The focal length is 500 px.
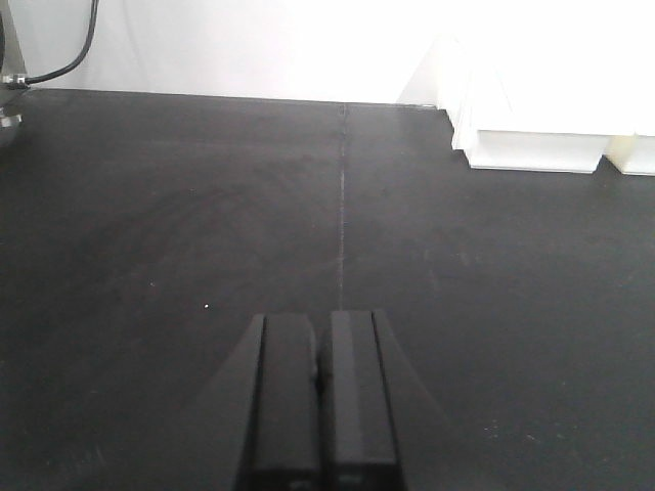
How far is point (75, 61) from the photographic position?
70.1 cm

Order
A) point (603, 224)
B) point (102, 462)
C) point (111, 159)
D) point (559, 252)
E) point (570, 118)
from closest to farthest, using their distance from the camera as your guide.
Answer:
point (102, 462)
point (559, 252)
point (603, 224)
point (570, 118)
point (111, 159)

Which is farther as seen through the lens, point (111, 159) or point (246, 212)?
point (111, 159)

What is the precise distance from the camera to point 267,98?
0.730 meters

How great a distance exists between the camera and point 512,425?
27.6 cm

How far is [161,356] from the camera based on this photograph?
30.9 cm

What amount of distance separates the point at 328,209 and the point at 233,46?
35.7 centimetres

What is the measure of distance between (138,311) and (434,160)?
36.0 centimetres

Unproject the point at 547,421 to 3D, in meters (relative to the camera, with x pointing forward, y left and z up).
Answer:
(0.278, -0.126, -0.110)

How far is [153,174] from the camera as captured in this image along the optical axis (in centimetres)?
51.7

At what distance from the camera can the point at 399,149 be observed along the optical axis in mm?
586

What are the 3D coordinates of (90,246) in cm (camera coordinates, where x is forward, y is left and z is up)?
(40.5, 18.1, -1.9)

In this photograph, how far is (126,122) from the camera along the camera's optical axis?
24.82 inches

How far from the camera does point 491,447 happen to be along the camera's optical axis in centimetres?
26.4

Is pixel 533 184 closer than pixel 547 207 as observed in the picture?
No

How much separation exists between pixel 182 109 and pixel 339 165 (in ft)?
0.836

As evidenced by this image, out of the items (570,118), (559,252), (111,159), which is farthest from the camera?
(111,159)

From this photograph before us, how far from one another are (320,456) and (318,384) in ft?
0.056

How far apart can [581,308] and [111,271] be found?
34.2 centimetres

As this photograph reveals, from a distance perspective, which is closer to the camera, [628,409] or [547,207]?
[628,409]

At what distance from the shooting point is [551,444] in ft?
0.875

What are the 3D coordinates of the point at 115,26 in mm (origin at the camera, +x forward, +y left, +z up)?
(701, 278, 270)

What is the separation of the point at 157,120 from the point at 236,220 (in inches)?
10.48
